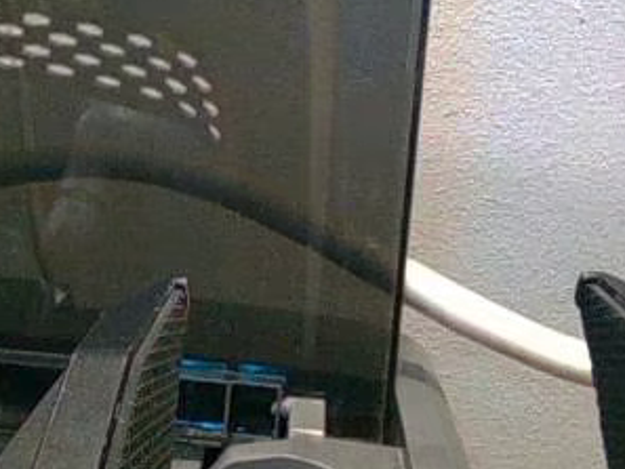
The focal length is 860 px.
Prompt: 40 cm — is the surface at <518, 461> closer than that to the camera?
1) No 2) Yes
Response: 1) No

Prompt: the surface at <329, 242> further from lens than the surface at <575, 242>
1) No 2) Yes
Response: 1) No

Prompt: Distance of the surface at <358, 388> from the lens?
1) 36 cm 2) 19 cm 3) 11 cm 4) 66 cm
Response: 1) 36 cm

